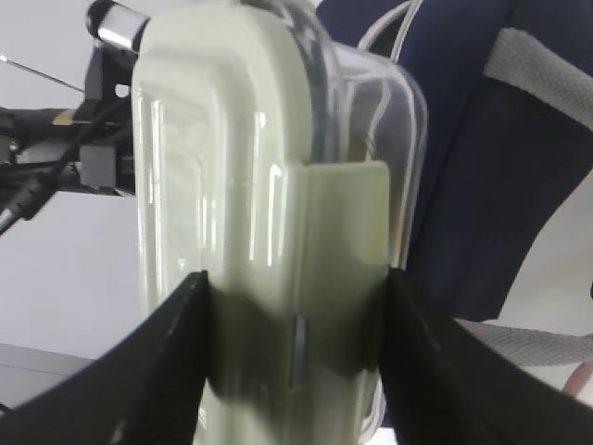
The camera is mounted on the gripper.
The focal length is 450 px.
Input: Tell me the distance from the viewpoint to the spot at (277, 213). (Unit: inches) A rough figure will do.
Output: 3in
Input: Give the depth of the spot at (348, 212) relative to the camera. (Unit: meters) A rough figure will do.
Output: 0.09m
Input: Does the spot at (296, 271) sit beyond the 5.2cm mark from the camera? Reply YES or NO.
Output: YES
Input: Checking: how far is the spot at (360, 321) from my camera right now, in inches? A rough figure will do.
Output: 4in
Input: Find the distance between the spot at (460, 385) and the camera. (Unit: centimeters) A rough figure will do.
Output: 7cm
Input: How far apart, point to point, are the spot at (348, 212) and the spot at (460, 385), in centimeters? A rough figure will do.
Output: 4cm
